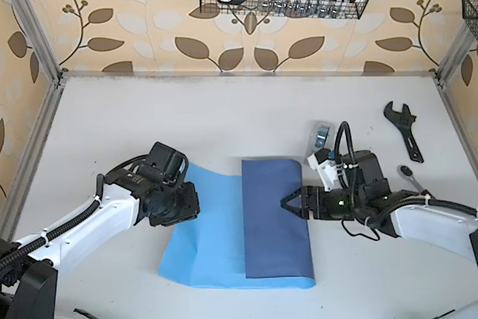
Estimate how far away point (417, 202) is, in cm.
62.4
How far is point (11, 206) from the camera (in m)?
1.017
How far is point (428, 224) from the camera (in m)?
0.588
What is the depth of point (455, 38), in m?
1.156
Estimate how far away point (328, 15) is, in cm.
91.0
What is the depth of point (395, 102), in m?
1.144
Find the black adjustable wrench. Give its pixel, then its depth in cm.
(403, 119), 111.0 cm
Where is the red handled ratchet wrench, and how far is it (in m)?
(405, 171), 1.002 m
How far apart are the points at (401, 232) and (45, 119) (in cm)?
98.0
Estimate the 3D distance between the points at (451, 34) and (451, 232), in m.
0.789
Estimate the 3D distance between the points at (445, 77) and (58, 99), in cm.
115.2
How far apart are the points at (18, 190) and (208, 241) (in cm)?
52.1
